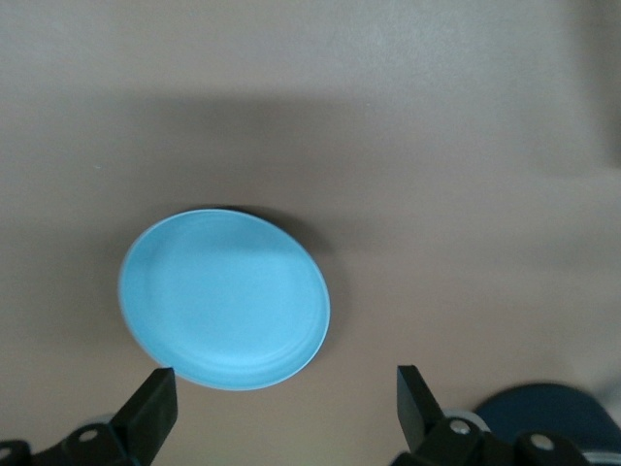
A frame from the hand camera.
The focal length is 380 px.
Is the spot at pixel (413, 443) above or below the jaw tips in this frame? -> below
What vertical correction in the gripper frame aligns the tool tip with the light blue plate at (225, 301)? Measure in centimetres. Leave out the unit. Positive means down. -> +3.3
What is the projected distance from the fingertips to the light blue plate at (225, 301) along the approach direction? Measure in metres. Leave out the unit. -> 0.214
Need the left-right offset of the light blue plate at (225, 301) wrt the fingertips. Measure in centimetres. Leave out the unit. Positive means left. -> +7.5
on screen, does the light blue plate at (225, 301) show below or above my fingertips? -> above
